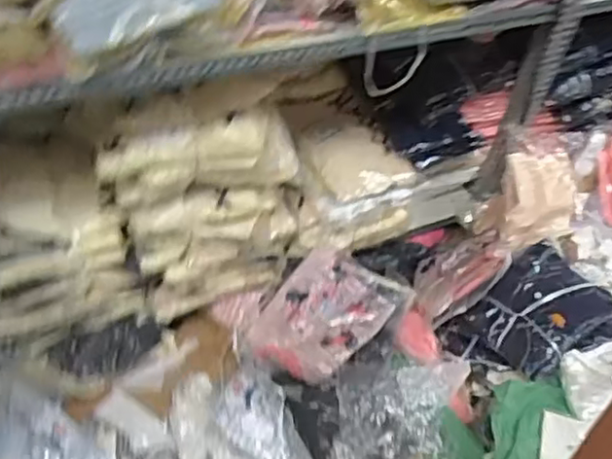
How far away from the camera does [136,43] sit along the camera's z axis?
1017 mm

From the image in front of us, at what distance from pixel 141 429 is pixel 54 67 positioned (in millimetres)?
783

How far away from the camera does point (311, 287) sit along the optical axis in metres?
1.56

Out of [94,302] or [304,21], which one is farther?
[94,302]

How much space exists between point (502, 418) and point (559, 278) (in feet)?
1.30

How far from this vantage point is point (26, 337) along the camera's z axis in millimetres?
1450

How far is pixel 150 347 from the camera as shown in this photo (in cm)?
162.1

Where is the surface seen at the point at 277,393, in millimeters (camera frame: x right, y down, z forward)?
(-62, 358, 1462)

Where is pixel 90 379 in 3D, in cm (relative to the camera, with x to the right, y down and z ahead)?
(-47.5, 33.1, 147.8)

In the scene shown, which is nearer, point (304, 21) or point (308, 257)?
point (304, 21)

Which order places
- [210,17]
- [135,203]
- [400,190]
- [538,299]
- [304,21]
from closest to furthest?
[210,17] → [304,21] → [135,203] → [538,299] → [400,190]

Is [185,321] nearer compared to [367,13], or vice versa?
[367,13]

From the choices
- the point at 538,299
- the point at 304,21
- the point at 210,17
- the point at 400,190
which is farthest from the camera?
the point at 400,190

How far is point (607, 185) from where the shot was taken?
6.245ft

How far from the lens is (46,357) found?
60.09 inches

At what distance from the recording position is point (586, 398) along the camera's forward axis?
1358 millimetres

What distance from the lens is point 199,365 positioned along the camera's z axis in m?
1.63

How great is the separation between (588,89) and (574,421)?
922mm

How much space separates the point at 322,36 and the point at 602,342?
0.88 m

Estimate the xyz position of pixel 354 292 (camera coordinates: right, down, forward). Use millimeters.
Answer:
(116, 150, 1599)

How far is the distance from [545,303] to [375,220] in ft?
1.44

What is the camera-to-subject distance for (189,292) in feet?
5.04

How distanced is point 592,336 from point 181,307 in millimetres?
919
